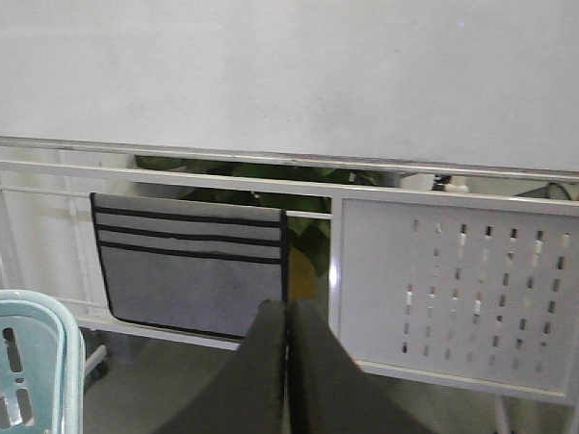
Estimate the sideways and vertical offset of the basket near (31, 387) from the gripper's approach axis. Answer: Left 20.4 centimetres, then down 19.7 centimetres.
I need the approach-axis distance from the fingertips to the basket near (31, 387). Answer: 21.0 centimetres.
